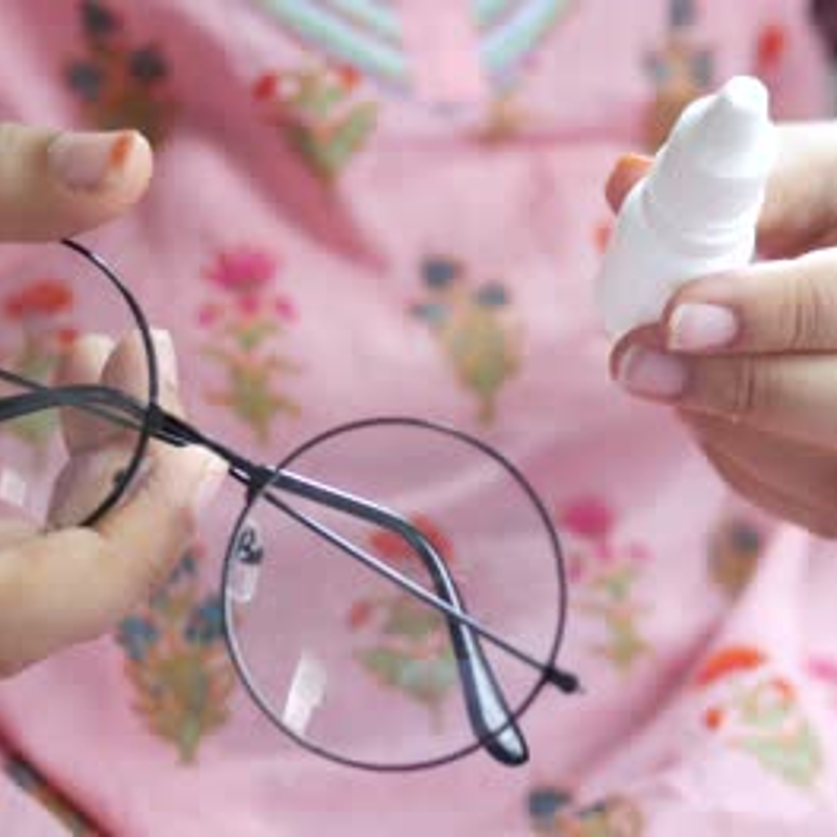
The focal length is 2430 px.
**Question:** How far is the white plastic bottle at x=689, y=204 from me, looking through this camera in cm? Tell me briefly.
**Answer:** Depth: 40.3 centimetres.

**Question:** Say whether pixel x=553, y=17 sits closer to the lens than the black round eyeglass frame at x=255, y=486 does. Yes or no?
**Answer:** No.

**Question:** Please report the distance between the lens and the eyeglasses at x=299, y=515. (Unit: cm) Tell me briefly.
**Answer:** About 43.5 centimetres.

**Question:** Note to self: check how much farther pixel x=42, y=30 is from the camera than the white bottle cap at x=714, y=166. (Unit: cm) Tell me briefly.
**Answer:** Around 12.1 centimetres, I think.

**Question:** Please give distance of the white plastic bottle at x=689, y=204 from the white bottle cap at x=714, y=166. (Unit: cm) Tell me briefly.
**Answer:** They're about 1.0 centimetres apart.

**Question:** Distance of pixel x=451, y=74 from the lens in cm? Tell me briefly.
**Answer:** Roughly 54.3 centimetres from the viewpoint.

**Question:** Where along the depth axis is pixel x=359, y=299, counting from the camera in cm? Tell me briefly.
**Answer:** The camera is 53.9 centimetres from pixel x=359, y=299.

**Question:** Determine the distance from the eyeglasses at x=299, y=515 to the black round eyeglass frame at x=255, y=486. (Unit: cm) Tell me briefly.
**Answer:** Just about 1.5 centimetres.

